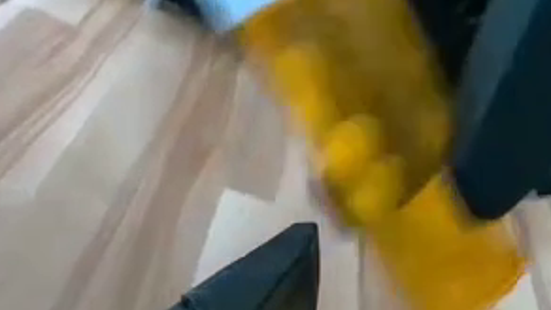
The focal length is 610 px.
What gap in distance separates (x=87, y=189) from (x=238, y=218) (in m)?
0.081

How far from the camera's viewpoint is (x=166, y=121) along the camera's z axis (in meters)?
0.413

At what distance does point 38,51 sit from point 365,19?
379 millimetres

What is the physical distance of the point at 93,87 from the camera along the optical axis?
0.415 metres

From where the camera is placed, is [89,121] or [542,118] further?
[89,121]

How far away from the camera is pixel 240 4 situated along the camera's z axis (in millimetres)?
82

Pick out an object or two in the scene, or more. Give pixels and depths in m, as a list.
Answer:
- bottle (361, 125): 0.089 m

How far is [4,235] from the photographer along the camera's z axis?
0.312m

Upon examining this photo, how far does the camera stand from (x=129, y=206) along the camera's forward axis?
0.348m

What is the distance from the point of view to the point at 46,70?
0.413m

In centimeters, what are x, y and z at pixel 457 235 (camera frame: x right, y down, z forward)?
(2.9, 1.3, 9.4)

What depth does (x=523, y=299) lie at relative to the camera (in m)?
0.387

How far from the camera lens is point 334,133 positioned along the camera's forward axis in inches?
3.53

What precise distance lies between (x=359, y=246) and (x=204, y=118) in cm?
13.7

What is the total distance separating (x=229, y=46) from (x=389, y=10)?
0.432 metres

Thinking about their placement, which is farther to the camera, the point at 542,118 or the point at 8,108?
the point at 8,108

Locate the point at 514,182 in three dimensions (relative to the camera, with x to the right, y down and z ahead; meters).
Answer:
(0.038, 0.004, 0.093)

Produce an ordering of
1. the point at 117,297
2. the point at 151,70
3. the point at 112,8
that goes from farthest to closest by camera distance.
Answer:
the point at 112,8 → the point at 151,70 → the point at 117,297
